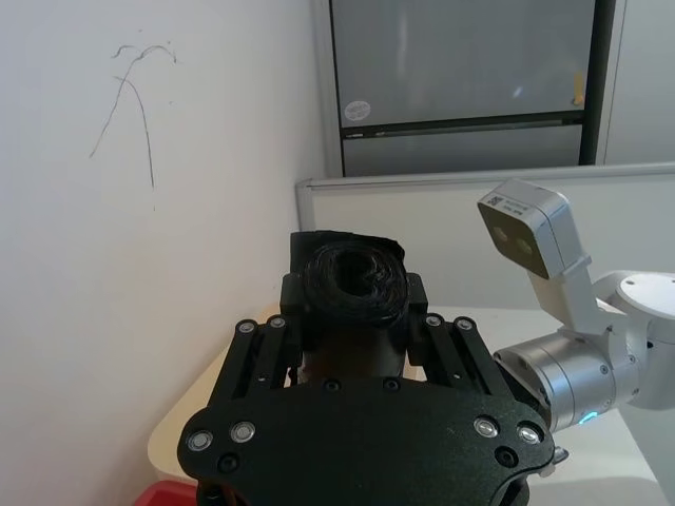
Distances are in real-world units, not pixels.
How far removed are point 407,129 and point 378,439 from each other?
1.117m

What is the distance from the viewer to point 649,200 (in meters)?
0.760

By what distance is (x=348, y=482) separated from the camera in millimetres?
89

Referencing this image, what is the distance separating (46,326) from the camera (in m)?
0.320

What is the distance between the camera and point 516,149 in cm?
111.4

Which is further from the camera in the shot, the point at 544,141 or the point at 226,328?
the point at 544,141

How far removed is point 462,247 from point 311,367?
0.742m

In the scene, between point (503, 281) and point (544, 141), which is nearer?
point (503, 281)

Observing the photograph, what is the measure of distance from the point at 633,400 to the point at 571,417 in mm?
72

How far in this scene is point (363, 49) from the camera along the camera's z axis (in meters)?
1.096

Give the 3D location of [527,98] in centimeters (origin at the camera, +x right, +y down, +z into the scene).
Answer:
(49.8, -40.5, 107.2)

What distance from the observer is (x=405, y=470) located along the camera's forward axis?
3.58 inches

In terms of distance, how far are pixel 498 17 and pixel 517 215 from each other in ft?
3.443

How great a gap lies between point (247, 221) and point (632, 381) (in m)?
0.531

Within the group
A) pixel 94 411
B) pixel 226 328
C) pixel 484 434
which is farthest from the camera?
pixel 226 328

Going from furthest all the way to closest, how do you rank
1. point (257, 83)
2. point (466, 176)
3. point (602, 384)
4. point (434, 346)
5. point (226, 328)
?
point (466, 176)
point (257, 83)
point (226, 328)
point (602, 384)
point (434, 346)

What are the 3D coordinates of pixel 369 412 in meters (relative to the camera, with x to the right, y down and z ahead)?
(0.008, 0.040, 0.105)

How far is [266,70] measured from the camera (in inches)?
28.18

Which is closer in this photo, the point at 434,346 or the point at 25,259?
the point at 434,346

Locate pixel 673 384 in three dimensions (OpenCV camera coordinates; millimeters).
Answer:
(224, 86, 273)

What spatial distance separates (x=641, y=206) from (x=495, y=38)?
561mm

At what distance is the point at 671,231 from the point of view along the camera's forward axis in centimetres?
76.6

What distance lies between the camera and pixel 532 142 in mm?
1104
